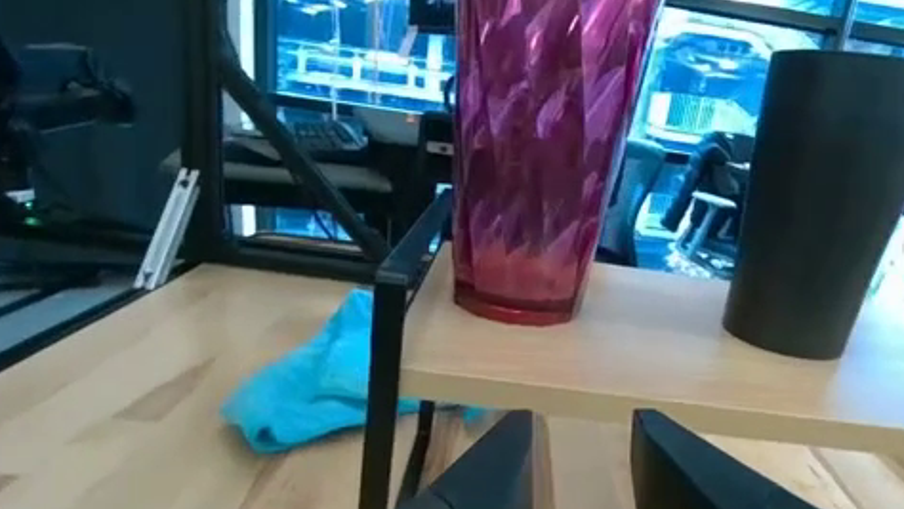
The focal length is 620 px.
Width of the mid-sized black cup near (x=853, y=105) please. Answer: 6.3 cm
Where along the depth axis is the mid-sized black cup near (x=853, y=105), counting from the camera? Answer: 24.0 cm
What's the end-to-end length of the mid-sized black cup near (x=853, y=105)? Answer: 13.0 cm
